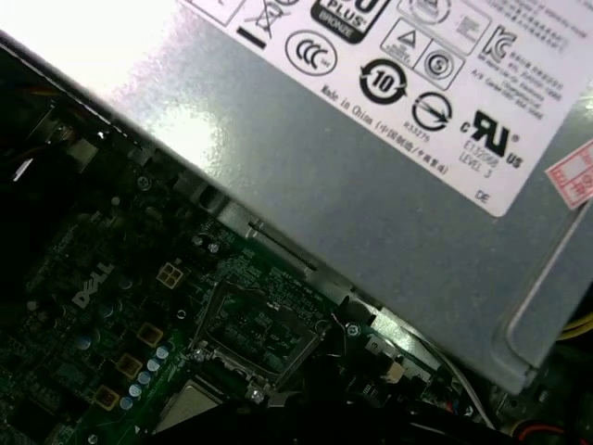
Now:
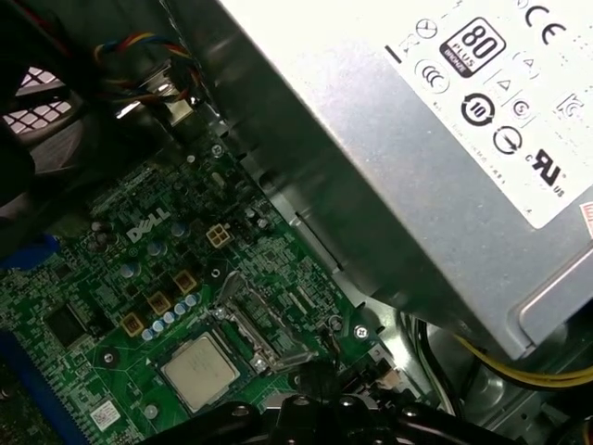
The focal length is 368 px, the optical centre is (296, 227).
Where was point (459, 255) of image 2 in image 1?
[409, 283]
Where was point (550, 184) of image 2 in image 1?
[501, 153]
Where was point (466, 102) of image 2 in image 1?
[365, 76]
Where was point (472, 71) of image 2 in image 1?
[362, 32]
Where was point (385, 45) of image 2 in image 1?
[238, 28]
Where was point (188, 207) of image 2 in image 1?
[131, 252]
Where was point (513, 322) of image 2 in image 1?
[501, 347]
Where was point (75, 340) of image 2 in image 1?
[50, 433]
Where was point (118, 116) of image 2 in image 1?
[14, 179]
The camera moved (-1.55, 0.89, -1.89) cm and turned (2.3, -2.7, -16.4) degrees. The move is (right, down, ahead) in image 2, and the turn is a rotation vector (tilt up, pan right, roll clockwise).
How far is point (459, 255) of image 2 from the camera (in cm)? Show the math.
Match in image 1: (409, 283)
Lens distortion: small
Corrected for the turn = (409, 283) rotated by (-2.3, 2.7, 16.4) degrees = (406, 332)
Shift in y = 332 - 255 = 77 px
Pixels from centre = 332 - 227 = 105 px
Depth = (focal length * move down - pixels from centre * move ahead) / shift = (368 * 0.89 - 105 * (-1.89)) / 77 = (327.52 - (-198.45)) / 77 = 525.97 / 77 = 6.8 cm
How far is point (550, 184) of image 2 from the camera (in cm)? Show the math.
Match in image 1: (501, 153)
Lens distortion: small
Corrected for the turn = (501, 153) rotated by (-2.3, 2.7, 16.4) degrees = (534, 231)
Shift in y = 231 - 184 = 47 px
Pixels from centre = 231 - 227 = 4 px
Depth = (focal length * move down - pixels from centre * move ahead) / shift = (368 * 0.89 - 4 * (-1.89)) / 47 = (327.52 - (-7.56)) / 47 = 335.08 / 47 = 7.1 cm
